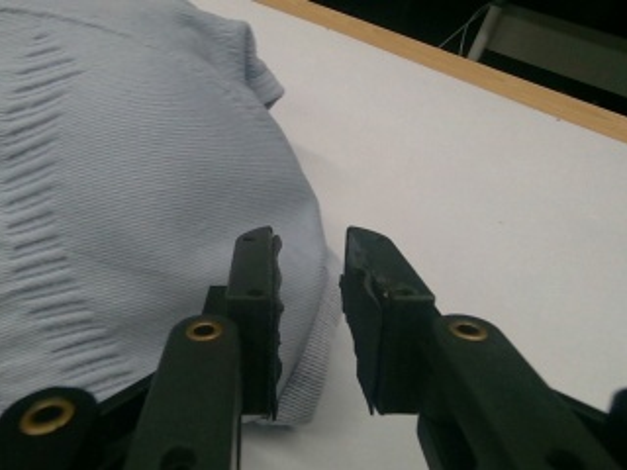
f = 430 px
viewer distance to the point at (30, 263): 119 millimetres
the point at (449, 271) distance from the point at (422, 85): 183 millimetres
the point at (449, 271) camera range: 209 millimetres
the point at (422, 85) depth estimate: 335 millimetres
